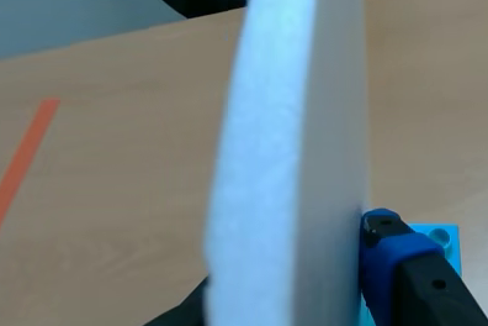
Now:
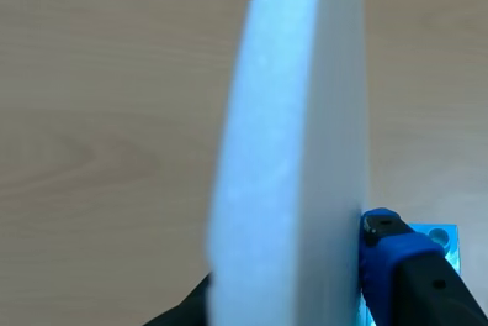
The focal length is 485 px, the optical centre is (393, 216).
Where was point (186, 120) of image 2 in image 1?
[197, 210]
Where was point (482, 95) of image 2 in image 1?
[400, 150]
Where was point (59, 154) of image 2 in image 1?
[115, 250]
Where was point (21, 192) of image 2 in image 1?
[93, 279]
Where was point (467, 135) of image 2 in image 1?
[392, 179]
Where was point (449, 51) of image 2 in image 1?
[374, 124]
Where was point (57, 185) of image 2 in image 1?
[116, 270]
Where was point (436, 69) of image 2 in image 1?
[367, 139]
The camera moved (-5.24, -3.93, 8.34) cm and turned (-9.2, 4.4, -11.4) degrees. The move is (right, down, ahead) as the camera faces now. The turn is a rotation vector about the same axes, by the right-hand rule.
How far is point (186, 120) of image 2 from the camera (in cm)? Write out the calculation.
Same point in image 1: (197, 210)
Lens distortion: small
With the camera's turn undone = (197, 210) rotated by (9.2, -4.4, 11.4) degrees = (161, 85)
Parallax in y = 85 - 120 = -35 px
Pixels from centre = 85 - 216 = -131 px
Depth = (focal length * move down - pixels from centre * move ahead) / parallax = (485 * (-3.93) - (-131) * 8.34) / (-35) = (-1906.05 - (-1092.54)) / (-35) = -813.51 / (-35) = 23.2 cm
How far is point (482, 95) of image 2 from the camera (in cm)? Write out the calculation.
Same point in image 1: (400, 150)
Lens distortion: small
With the camera's turn undone = (400, 150) rotated by (9.2, -4.4, 11.4) degrees = (384, 68)
Parallax in x = 384 - 482 = -98 px
Pixels from centre = 384 - 393 = -9 px
Depth = (focal length * move right - pixels from centre * move ahead) / parallax = (485 * (-5.24) - (-9) * 8.34) / (-98) = (-2541.4 - (-75.06)) / (-98) = -2466.34 / (-98) = 25.2 cm
